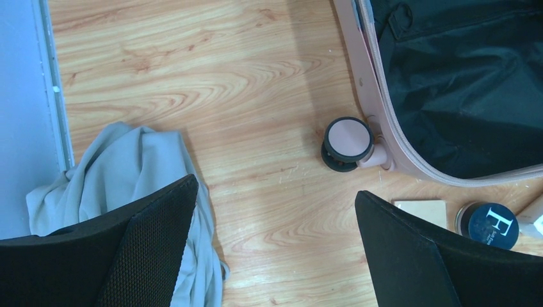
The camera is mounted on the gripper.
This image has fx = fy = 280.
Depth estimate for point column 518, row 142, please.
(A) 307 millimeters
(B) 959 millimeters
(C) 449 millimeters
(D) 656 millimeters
(A) 307 millimeters
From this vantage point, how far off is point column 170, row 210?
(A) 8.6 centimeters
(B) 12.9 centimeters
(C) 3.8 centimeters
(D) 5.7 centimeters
(B) 12.9 centimeters
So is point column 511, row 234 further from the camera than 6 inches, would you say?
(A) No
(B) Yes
(B) Yes
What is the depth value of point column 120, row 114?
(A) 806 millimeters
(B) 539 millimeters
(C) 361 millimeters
(C) 361 millimeters
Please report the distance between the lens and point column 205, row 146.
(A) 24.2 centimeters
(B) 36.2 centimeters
(B) 36.2 centimeters
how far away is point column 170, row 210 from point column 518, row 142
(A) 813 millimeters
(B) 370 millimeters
(B) 370 millimeters
